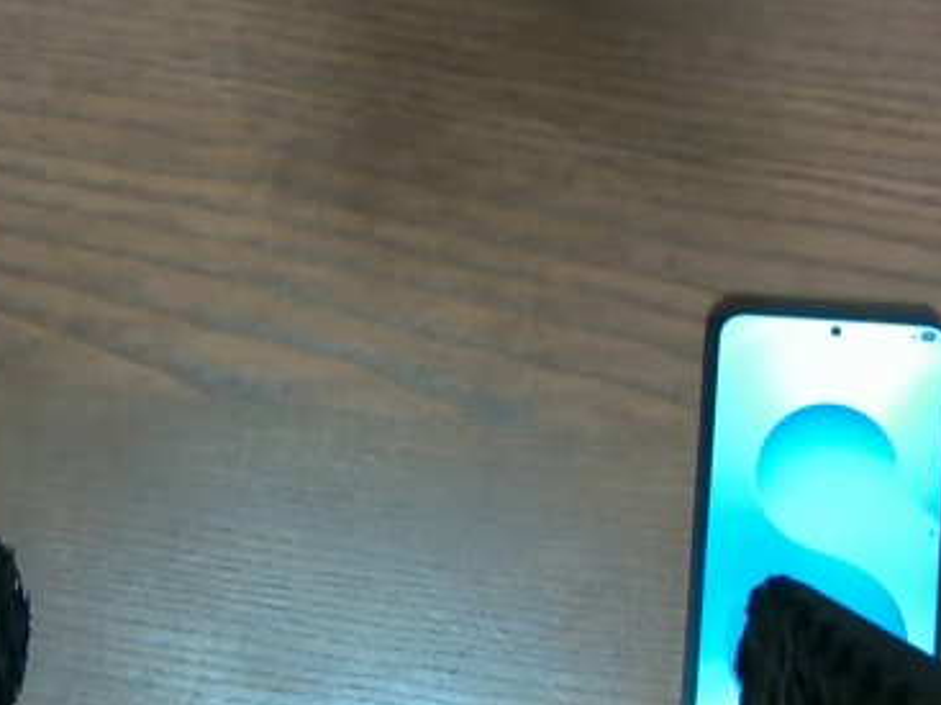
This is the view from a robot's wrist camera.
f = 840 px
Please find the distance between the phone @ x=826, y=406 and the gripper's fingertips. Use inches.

8.4 inches

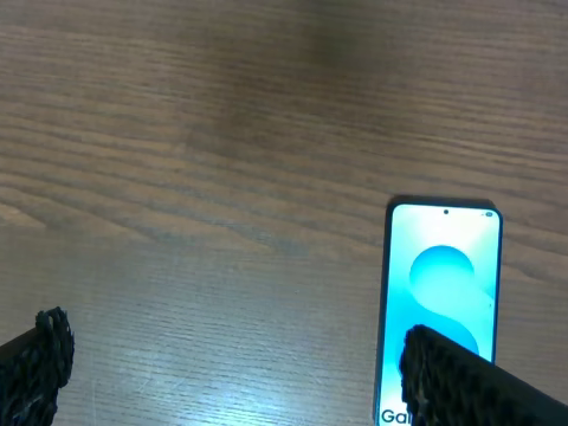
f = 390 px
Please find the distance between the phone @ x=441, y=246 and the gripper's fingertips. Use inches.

8.4 inches

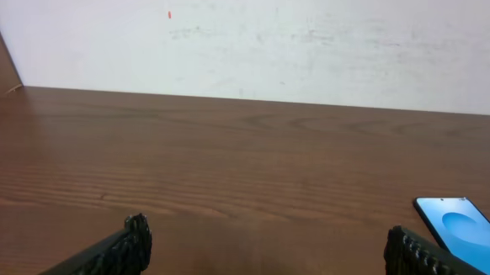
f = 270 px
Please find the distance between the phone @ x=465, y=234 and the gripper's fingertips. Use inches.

12.5 inches

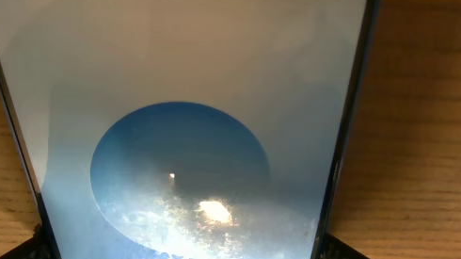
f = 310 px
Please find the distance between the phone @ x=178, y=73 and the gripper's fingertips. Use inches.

2.3 inches

